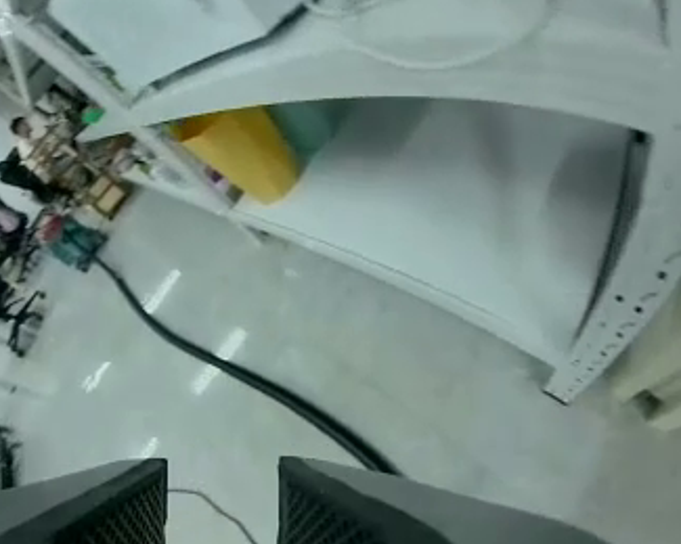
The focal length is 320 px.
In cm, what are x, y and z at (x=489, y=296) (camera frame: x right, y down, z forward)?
(25.8, 3.7, 56.9)

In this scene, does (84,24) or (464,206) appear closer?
(84,24)

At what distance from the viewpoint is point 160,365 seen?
1017 millimetres

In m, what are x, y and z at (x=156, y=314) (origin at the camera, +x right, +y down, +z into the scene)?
(-0.773, 0.179, 1.185)

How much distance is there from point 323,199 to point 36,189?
13.335ft

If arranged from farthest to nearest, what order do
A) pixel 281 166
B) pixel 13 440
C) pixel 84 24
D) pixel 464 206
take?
pixel 13 440 → pixel 281 166 → pixel 464 206 → pixel 84 24

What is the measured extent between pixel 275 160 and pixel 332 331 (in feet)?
1.537

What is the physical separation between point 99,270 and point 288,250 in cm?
154.9

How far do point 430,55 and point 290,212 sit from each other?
0.676 metres

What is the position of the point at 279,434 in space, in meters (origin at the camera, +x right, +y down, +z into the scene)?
(-0.132, 0.408, 0.734)

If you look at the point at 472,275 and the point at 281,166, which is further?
the point at 281,166

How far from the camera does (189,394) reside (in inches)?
35.23

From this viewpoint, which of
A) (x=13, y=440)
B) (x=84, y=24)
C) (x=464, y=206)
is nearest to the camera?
(x=84, y=24)

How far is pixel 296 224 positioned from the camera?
835mm

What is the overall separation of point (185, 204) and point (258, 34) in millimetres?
1476

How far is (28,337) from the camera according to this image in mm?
1842

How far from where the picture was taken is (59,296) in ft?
6.208

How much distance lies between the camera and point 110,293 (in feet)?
4.822

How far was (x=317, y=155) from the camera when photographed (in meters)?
0.918

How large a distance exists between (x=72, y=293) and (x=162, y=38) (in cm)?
227.2

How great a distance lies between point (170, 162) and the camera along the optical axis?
0.827m

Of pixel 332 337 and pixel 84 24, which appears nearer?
pixel 84 24

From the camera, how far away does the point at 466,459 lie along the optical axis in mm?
586
